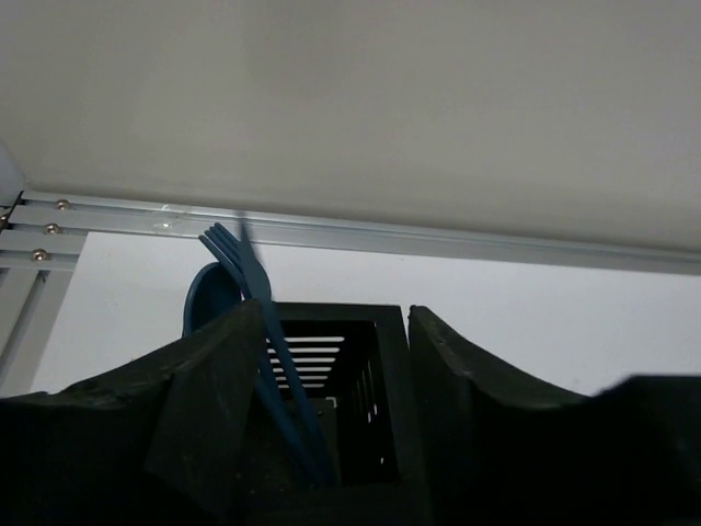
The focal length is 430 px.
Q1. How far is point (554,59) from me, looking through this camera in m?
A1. 0.324m

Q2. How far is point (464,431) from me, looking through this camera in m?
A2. 0.079m

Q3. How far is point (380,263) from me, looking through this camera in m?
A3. 0.410m

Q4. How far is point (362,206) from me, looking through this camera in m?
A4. 0.446m

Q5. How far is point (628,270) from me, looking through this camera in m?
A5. 0.486m

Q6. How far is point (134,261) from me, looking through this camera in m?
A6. 0.356m

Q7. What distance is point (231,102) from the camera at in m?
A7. 0.343m

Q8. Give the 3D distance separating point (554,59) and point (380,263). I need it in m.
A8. 0.218m

